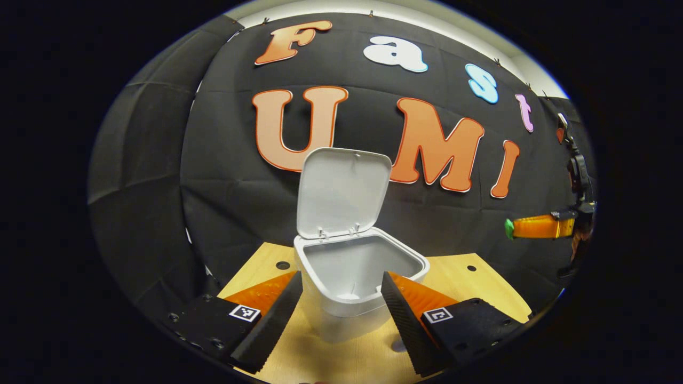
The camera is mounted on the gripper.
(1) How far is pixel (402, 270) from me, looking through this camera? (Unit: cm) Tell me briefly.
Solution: The z-distance from the camera to pixel (402, 270) is 34.5 cm.
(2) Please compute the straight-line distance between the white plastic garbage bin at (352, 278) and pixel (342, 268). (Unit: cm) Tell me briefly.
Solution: The distance from the white plastic garbage bin at (352, 278) to pixel (342, 268) is 8.2 cm.
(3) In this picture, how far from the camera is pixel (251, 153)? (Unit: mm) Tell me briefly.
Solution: The estimated depth of pixel (251, 153) from the camera is 532 mm.
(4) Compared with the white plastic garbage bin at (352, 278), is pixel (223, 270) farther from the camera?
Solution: Yes.
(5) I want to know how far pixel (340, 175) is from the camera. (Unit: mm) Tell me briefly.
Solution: Measured from the camera, pixel (340, 175) is 332 mm away.
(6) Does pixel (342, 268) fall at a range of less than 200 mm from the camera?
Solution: No.
